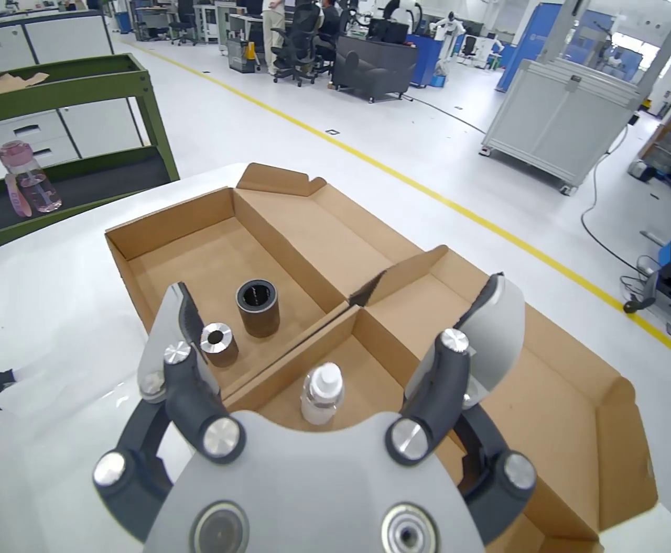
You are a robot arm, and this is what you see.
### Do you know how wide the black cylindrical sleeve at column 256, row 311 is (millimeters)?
approx. 47 mm

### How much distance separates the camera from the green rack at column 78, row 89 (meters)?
approx. 0.522 m

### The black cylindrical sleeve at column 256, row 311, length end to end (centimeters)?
approx. 8.1 cm

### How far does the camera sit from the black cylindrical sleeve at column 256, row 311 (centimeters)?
approx. 30.4 cm

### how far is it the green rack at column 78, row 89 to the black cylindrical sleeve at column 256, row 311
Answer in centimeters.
approx. 70.1 cm

